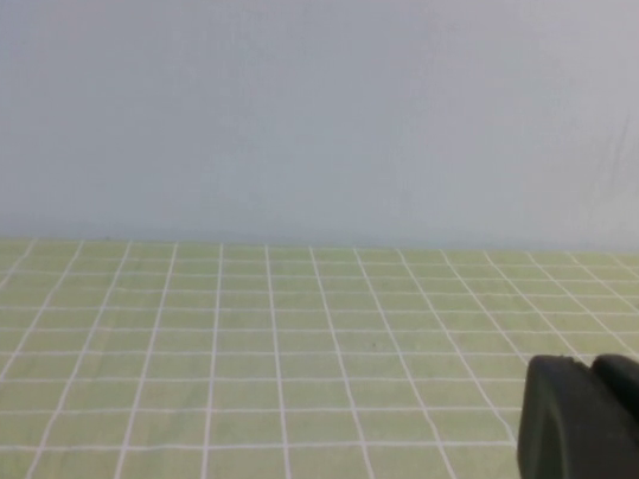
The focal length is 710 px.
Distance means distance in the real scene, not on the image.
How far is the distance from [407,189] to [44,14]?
40.4 centimetres

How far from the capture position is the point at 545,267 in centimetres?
78.5

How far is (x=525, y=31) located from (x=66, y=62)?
456mm

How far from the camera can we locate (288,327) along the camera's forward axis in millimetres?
612

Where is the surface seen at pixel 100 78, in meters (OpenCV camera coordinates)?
(-0.216, -0.158, 0.711)

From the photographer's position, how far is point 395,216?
0.805 metres

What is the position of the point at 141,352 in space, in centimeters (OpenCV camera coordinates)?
(-13.9, 8.9, 55.6)

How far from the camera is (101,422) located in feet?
1.521

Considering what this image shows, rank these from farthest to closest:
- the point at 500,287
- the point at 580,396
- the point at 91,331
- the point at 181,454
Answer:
the point at 500,287
the point at 91,331
the point at 181,454
the point at 580,396

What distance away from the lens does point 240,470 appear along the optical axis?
0.425 m

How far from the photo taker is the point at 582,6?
73.5 cm

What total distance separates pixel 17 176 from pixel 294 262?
30.1 centimetres

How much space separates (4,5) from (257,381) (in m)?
0.433

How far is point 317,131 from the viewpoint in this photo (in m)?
0.756

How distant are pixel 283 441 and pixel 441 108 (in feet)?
1.418

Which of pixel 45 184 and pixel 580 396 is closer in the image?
pixel 580 396

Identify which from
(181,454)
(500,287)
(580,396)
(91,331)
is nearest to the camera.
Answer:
(580,396)

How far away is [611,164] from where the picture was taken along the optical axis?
0.804 meters

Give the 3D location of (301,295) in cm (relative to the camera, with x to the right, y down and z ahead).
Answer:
(-1.7, 5.4, 68.0)

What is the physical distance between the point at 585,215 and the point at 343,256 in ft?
0.927

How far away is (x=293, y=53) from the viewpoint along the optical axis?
721mm

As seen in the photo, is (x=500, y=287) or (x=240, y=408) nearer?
(x=240, y=408)
